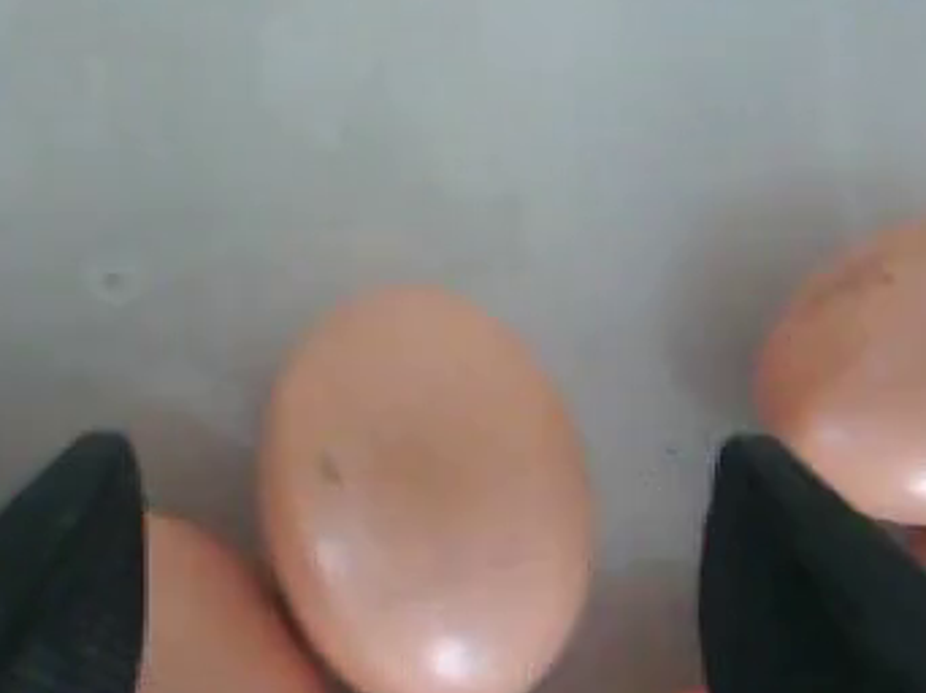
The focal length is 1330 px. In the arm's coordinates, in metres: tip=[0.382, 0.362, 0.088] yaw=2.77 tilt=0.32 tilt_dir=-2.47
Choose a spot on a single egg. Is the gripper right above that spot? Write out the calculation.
Single egg: at (431, 529)
Spot straight below the gripper: (369, 406)
Offset right in the picture ~ 0.007 m
Offset up in the picture ~ -0.015 m
Picture right, in the arm's axes = (cos(yaw), sin(yaw)) = (cos(2.77), sin(2.77)) = (-0.932, 0.363)
Picture up, in the arm's axes = (-sin(yaw), cos(yaw)) = (-0.363, -0.932)
Move = offset right * picture right + offset up * picture up = 0.007 * (-0.932, 0.363) + (-0.015) * (-0.363, -0.932) = (-0.001, 0.017) m
Goal = tip + move = (0.382, 0.362) + (-0.001, 0.017) = (0.381, 0.379) m
Distance to move = sqrt((-0.001)**2 + 0.017**2) = 0.017 m
Lined up (within 0.02 m)? 0.017 < 0.02, so yes
